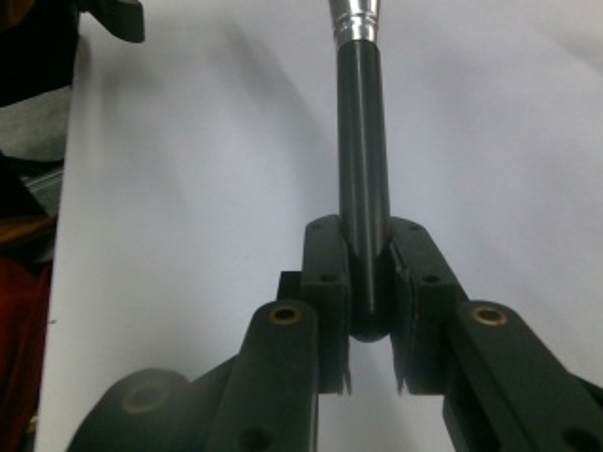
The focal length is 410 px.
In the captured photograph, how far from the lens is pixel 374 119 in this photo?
0.090 m

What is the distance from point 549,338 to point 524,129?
0.106 m

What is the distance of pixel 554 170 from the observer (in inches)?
6.94

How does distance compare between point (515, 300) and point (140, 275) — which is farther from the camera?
point (140, 275)

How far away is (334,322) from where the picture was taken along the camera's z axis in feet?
0.241

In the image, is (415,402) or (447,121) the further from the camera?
(447,121)

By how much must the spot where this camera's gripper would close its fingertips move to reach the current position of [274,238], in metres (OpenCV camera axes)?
(-0.028, -0.003, 0.076)

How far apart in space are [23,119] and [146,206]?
5.533 ft

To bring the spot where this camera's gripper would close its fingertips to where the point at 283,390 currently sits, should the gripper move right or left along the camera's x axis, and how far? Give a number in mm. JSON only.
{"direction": "left", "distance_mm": 18}

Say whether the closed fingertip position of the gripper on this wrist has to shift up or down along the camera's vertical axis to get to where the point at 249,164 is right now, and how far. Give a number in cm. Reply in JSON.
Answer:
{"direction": "up", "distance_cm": 4.1}

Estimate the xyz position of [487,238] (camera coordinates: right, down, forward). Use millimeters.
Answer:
(77, 5, 165)

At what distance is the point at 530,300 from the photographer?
14.6cm

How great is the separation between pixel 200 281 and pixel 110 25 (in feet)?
0.358

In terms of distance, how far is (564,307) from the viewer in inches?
5.59

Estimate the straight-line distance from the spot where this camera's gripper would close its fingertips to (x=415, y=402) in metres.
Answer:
0.062

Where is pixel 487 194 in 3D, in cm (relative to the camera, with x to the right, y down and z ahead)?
(8.2, -1.4, 17.6)

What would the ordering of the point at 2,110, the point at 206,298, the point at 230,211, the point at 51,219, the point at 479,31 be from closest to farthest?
the point at 206,298
the point at 230,211
the point at 479,31
the point at 51,219
the point at 2,110

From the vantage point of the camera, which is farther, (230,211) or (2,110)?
(2,110)

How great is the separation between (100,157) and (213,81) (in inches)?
3.34

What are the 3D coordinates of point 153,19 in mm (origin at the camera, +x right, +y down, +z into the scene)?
(-121, -169, 340)

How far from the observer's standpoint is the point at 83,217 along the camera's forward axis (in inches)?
8.69

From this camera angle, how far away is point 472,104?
211 millimetres

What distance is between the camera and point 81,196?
0.230 metres

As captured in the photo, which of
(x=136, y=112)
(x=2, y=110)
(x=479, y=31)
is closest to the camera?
(x=479, y=31)

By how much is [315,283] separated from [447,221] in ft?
0.387

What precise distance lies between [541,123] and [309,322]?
0.184 meters

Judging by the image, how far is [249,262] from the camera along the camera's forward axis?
0.601 feet
